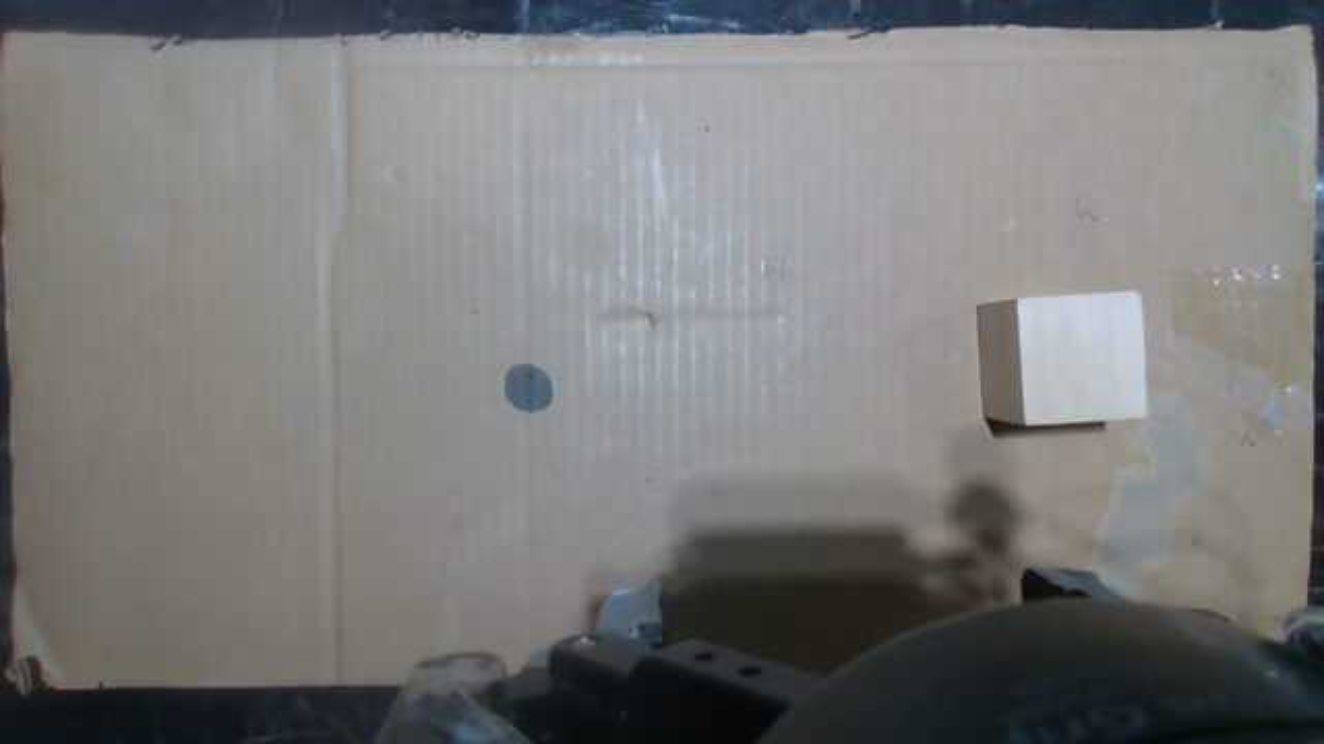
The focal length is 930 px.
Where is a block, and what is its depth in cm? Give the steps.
Position in the image: (1060, 342)
Opposite edges: (1058, 296), (1066, 421)
Apparent span = √((1066 − 1058)² + (421 − 296)²) = 125 px
Real span ≈ 5.0 cm
Distance = focal length × real span ÷ apparent span = 930 × 5.0 ÷ 125 = 37.2 cm
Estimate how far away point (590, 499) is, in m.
0.419
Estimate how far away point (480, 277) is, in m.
0.417
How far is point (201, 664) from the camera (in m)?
0.420
